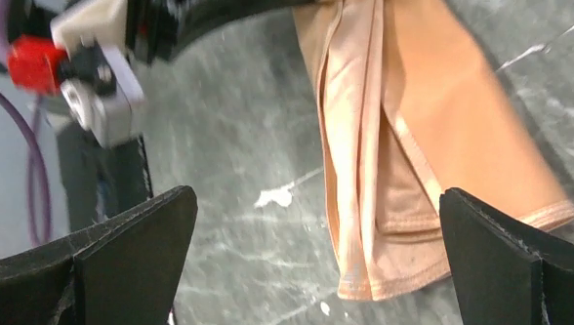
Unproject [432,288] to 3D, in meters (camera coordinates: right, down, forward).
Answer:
(0.082, 0.070, 0.232)

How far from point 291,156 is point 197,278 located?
0.124 meters

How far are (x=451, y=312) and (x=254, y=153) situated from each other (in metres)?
0.176

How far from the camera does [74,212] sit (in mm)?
447

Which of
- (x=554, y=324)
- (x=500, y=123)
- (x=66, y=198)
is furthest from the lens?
(x=66, y=198)

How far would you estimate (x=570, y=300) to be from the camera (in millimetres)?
63

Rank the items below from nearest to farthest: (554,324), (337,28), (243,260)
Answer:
1. (554,324)
2. (337,28)
3. (243,260)

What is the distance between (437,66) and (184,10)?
0.145m

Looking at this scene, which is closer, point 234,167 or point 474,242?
point 474,242

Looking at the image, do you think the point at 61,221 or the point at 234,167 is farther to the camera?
the point at 61,221

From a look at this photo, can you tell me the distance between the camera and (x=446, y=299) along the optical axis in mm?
227

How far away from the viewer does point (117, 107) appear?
21.1 centimetres

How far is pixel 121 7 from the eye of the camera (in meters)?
0.219

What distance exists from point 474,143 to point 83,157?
0.387 meters

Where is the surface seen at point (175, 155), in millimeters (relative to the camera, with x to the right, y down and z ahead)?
(-95, -6, 379)

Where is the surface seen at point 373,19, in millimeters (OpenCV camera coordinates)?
(54, -90, 257)

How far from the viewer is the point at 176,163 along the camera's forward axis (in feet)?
1.233

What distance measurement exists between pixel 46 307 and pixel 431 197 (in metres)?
0.188

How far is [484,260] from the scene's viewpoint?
10.1 centimetres

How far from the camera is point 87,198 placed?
438 millimetres

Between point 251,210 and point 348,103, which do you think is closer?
point 348,103

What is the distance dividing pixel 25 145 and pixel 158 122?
0.773 feet

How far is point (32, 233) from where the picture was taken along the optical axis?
49.1 centimetres
